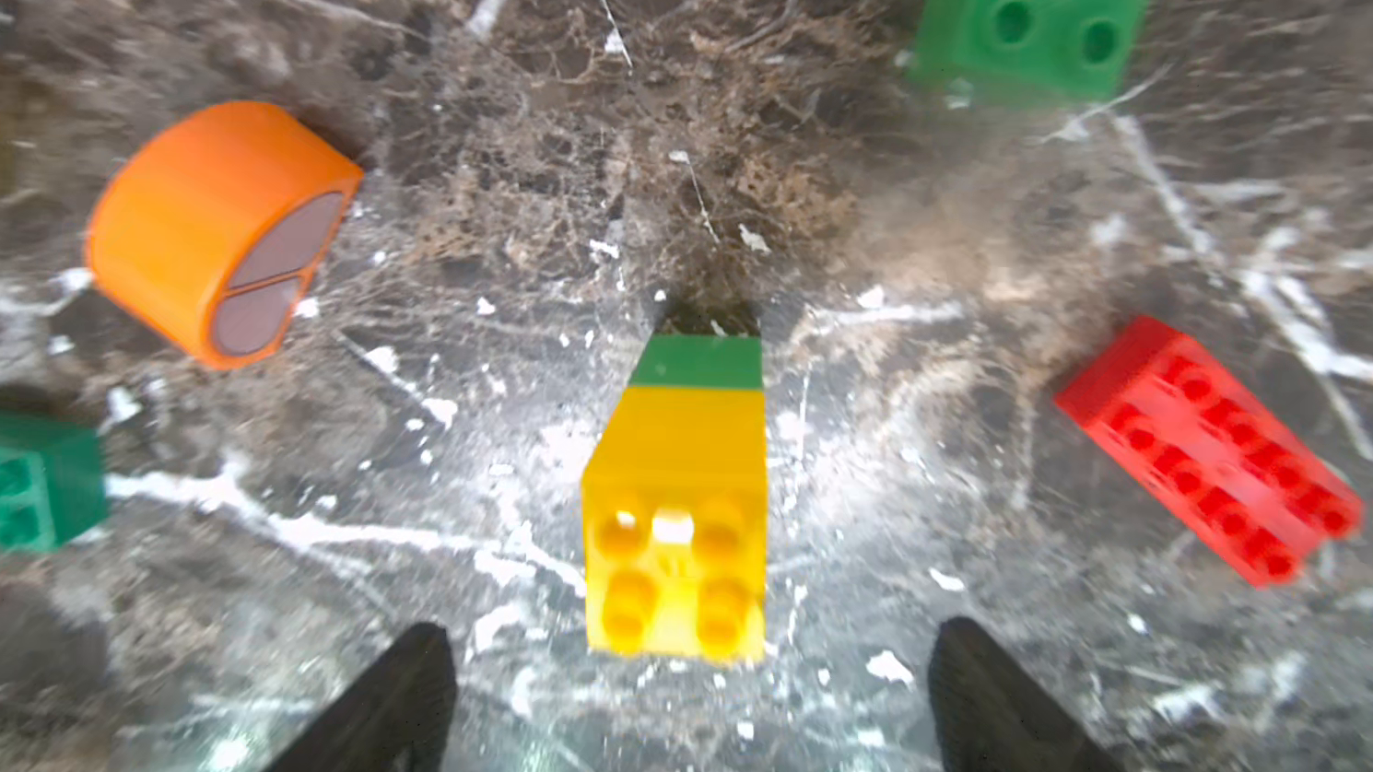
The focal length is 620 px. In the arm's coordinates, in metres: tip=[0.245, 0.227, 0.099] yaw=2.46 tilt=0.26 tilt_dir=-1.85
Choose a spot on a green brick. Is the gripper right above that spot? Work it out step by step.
Green brick: pixel (686, 359)
Where the gripper would land: (703, 609)
Offset right in the image ≈ -0.011 m
Offset up in the image ≈ 0.022 m
Image right, in the arm's axes = (cos(yaw), sin(yaw)) = (cos(2.46), sin(2.46)) = (-0.777, 0.630)
Image up, in the arm's axes = (-sin(yaw), cos(yaw)) = (-0.630, -0.777)
Move = offset right × image right + offset up × image up = -0.011 × (-0.777, 0.630) + 0.022 × (-0.630, -0.777) = (-0.005, -0.024) m
Goal = tip + move = (0.245, 0.227) + (-0.005, -0.024) = (0.240, 0.203) m
Distance to move = √((-0.005)² + (-0.024)²) = 0.025 m
Lined up (within 0.02 m)? 0.025 ≥ 0.02, so no
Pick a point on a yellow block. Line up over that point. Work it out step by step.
Yellow block: pixel (674, 482)
Where the gripper would land: (703, 609)
Offset right in the image ≈ -0.006 m
Offset up in the image ≈ 0.020 m
Image right, in the arm's axes = (cos(yaw), sin(yaw)) = (cos(2.46), sin(2.46)) = (-0.777, 0.630)
Image up, in the arm's axes = (-sin(yaw), cos(yaw)) = (-0.630, -0.777)
Move = offset right × image right + offset up × image up = -0.006 × (-0.777, 0.630) + 0.020 × (-0.630, -0.777) = (-0.008, -0.019) m
Goal = tip + move = (0.245, 0.227) + (-0.008, -0.019) = (0.237, 0.208) m
Distance to move = √((-0.008)² + (-0.019)²) = 0.021 m
Lined up to begin with (within 0.02 m)? 0.021 ≥ 0.02, so no
